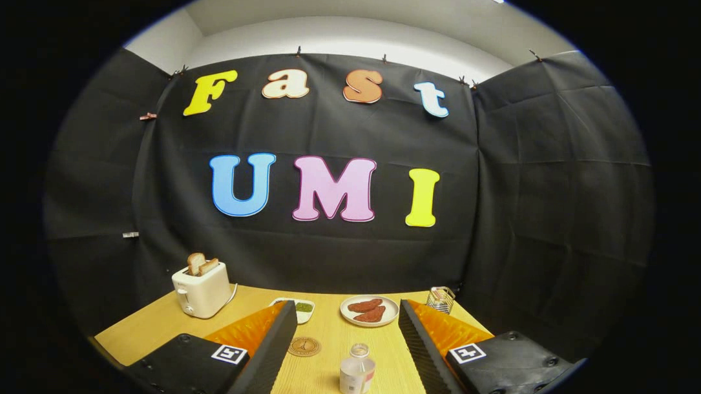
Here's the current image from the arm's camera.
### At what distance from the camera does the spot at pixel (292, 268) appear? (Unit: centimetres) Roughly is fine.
Depth: 85 cm.

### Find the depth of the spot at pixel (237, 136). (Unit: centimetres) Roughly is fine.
I'd say 86 cm.

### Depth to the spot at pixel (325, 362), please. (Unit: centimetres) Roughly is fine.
Around 33 cm.

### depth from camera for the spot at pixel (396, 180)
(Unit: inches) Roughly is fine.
The depth is 37 in.

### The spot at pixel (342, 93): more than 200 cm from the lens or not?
No.

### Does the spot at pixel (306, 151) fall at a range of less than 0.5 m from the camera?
No.

